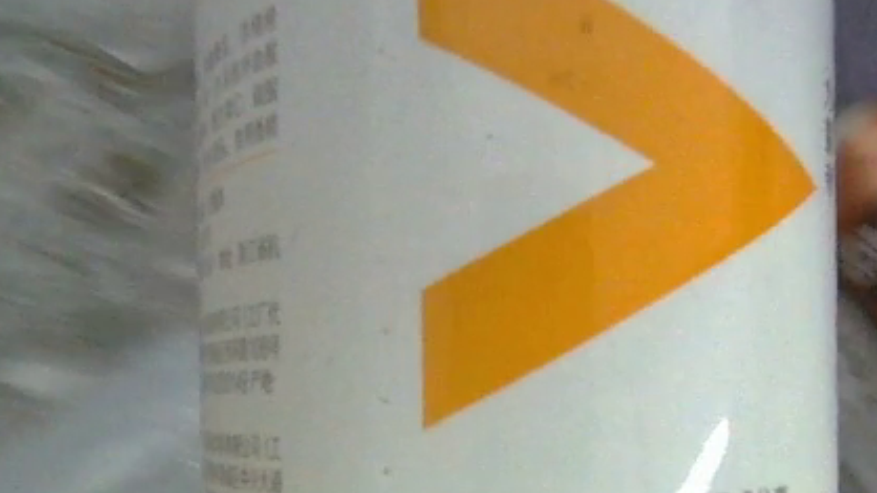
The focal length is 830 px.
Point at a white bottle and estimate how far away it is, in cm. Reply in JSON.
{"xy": [519, 93], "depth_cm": 5.9}
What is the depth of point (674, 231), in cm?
6.1
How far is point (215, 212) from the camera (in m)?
0.070
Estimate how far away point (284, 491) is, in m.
0.063
